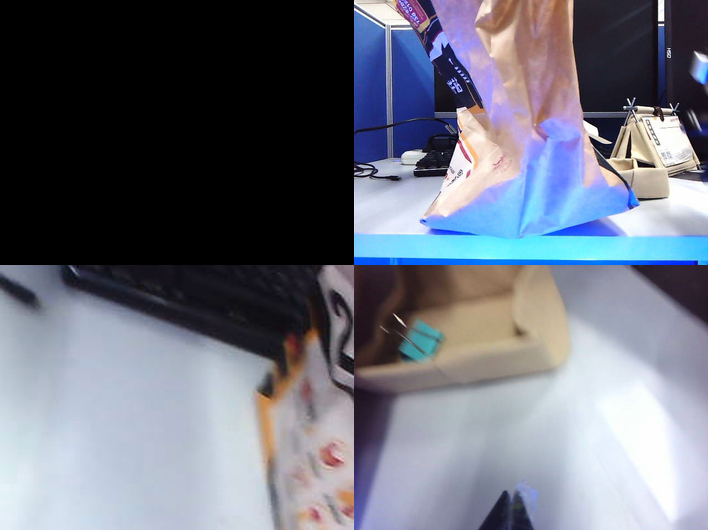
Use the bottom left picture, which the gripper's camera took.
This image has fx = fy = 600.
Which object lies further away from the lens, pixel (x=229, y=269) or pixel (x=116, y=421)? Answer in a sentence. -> I'd go with pixel (x=229, y=269).
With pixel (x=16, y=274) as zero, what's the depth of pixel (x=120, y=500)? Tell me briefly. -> Just about -2.2 inches.
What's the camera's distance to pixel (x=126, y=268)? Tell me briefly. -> Roughly 15.1 inches.
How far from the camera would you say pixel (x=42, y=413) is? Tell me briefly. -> 11.7 inches.
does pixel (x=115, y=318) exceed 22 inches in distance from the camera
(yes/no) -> No.
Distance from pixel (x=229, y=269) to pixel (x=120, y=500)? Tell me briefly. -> About 8.5 inches, straight-line.
